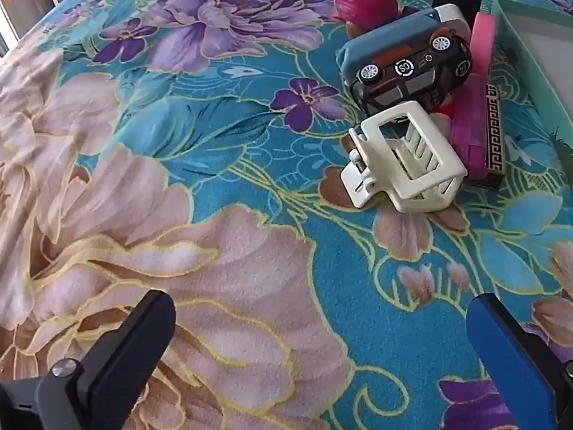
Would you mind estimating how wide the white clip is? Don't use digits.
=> Two inches
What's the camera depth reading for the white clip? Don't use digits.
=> Six inches
